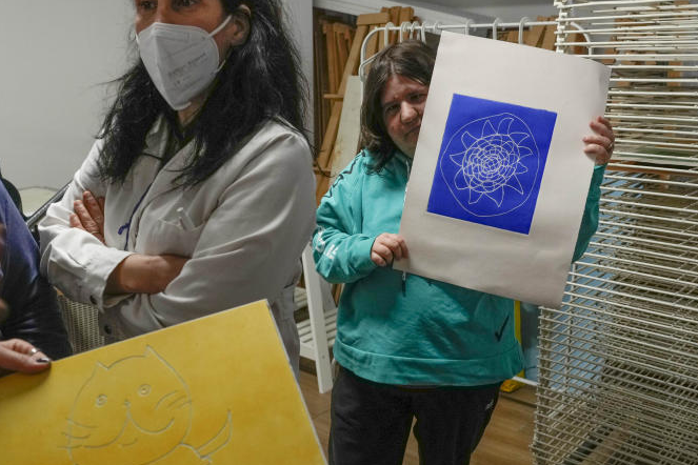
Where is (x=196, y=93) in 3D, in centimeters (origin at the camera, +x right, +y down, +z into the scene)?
(-27, -25, 113)

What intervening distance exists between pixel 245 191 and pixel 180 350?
13.1 inches

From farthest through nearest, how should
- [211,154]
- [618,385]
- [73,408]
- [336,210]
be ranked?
[618,385] > [336,210] > [211,154] > [73,408]

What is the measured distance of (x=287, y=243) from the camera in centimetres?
104

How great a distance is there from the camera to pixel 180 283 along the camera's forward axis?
3.28ft

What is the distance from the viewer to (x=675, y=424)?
71.2 inches

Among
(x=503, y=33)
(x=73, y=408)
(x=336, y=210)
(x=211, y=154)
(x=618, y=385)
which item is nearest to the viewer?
(x=73, y=408)

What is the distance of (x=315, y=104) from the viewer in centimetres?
388

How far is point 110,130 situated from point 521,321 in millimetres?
2288

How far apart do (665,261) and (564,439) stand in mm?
648

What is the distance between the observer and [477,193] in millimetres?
1321

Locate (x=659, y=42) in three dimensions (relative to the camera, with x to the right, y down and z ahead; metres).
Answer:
(0.79, -0.48, 1.70)

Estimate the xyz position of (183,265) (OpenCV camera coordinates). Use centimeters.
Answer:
(-27, 5, 103)

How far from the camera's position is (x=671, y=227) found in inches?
78.5

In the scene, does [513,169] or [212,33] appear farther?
[513,169]

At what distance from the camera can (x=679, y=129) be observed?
1.87 metres

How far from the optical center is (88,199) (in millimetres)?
1216

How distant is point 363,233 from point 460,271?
30 centimetres

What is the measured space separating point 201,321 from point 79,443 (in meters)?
0.19

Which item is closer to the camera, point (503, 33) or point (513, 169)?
point (513, 169)

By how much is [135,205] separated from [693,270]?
4.89ft

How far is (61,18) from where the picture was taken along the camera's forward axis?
3269 millimetres

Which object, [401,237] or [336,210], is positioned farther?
[336,210]
